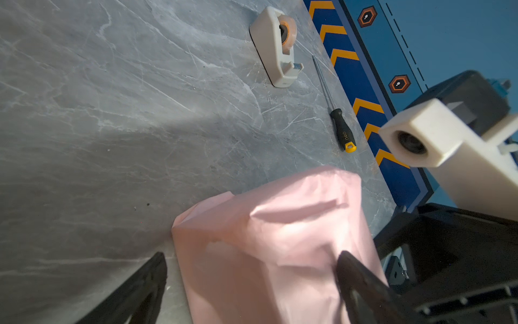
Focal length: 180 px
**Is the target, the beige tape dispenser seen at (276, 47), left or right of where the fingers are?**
right

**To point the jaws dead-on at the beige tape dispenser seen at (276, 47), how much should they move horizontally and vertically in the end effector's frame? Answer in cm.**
right: 4.4 centimeters, up: 10.7 centimeters

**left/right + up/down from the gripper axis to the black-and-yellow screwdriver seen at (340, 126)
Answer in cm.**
right: 20.3 centimeters, down: 3.4 centimeters

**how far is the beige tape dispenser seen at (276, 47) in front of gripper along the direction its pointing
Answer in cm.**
28.9 centimeters

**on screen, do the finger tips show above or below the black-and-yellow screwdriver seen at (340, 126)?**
below

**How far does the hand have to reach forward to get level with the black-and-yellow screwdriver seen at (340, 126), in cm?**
33.1 centimeters

